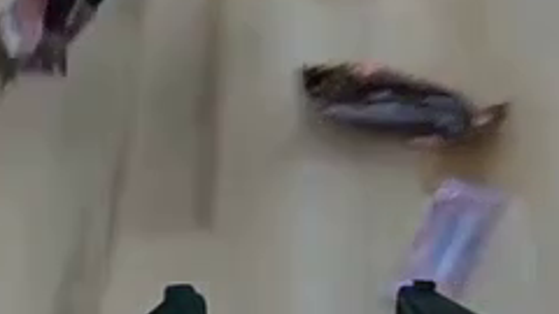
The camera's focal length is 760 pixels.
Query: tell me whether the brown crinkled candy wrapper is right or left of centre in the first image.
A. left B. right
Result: B
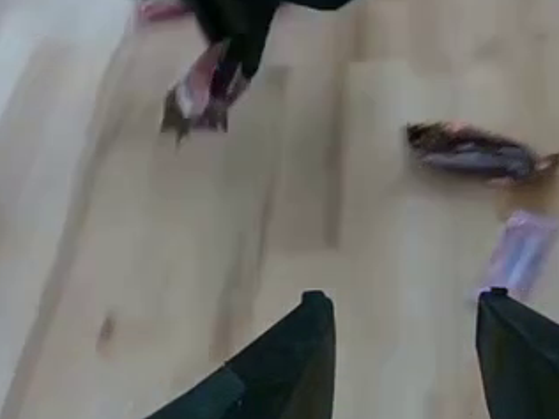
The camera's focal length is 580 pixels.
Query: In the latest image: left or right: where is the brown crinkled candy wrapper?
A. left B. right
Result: B
